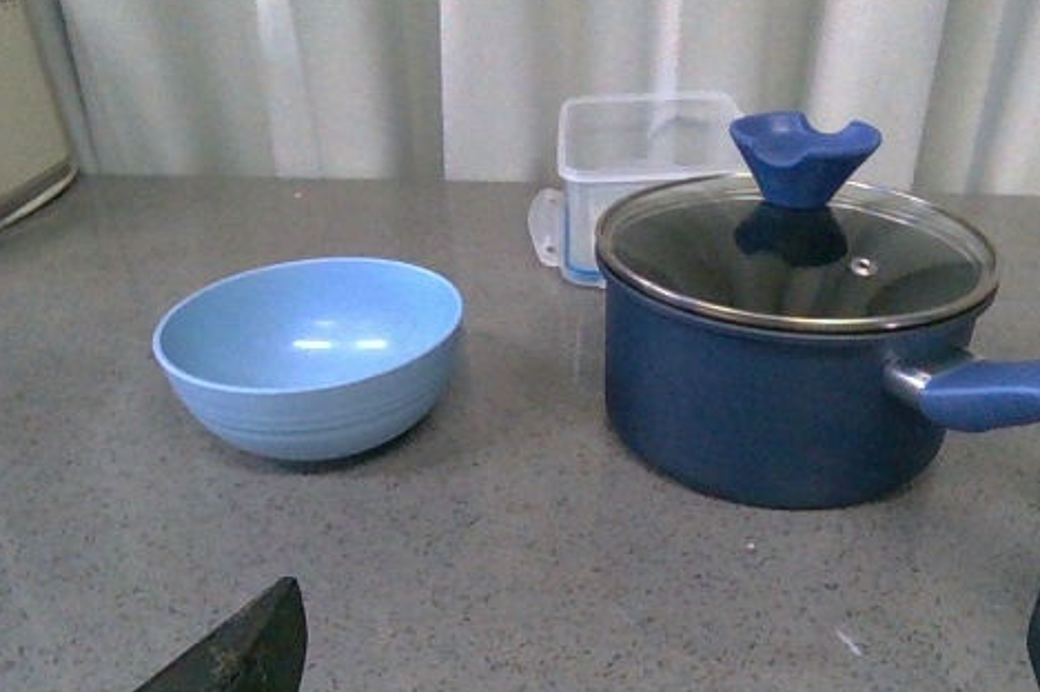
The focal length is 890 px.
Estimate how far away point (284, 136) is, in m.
0.746
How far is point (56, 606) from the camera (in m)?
0.320
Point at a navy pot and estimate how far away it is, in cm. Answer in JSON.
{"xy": [799, 362], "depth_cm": 32.3}
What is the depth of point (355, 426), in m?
0.364
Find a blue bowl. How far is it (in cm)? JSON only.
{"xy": [304, 353], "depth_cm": 44.9}
